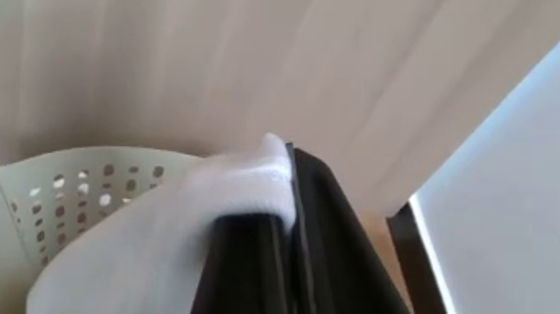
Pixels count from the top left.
the surface at (55, 55) depth - 76.7 cm
further back: the surface at (51, 222) or the surface at (460, 234) - the surface at (460, 234)
straight-line distance the surface at (356, 155) to the surface at (381, 27) - 30.2 cm
camera range to the surface at (356, 155) - 103.9 cm
distance camera to the surface at (386, 91) - 90.6 cm
the surface at (448, 101) depth from viewpoint - 94.6 cm
Euclidean distance the surface at (51, 222) to the surface at (55, 55) - 24.3 cm
